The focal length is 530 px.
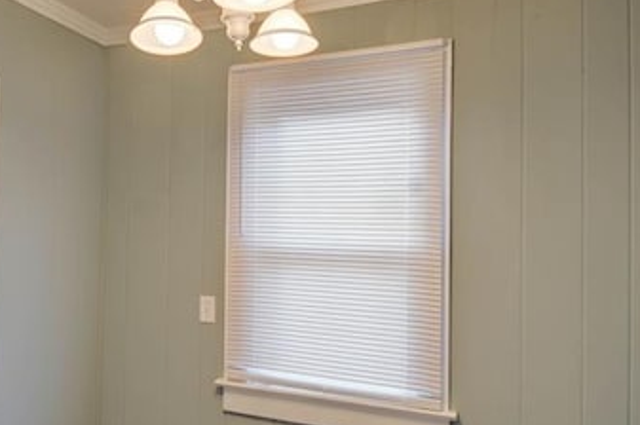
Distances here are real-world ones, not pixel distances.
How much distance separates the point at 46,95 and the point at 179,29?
1.41 meters

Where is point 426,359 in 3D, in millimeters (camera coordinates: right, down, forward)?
(423, 624, 2339)

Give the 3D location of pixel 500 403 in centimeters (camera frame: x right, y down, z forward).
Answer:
(70, 78, 230)

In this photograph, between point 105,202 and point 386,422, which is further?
point 105,202

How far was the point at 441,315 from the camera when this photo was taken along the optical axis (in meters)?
2.33

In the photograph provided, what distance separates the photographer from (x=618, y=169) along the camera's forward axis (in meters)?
2.25

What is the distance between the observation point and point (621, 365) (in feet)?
7.24

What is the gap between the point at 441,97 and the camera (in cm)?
238

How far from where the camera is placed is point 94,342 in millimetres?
2734

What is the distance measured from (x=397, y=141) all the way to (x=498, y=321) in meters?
0.85

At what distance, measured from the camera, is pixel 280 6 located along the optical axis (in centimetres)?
134

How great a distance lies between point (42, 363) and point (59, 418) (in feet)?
1.12

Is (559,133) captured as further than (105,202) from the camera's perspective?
No

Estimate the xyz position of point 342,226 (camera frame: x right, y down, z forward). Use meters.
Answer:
(0.08, 0.07, 2.44)

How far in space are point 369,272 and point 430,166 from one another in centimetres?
52

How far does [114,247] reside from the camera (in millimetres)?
2782

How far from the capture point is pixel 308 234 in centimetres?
249

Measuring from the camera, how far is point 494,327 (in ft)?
7.61

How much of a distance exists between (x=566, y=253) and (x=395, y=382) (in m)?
0.85

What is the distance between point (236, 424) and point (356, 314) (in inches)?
33.0
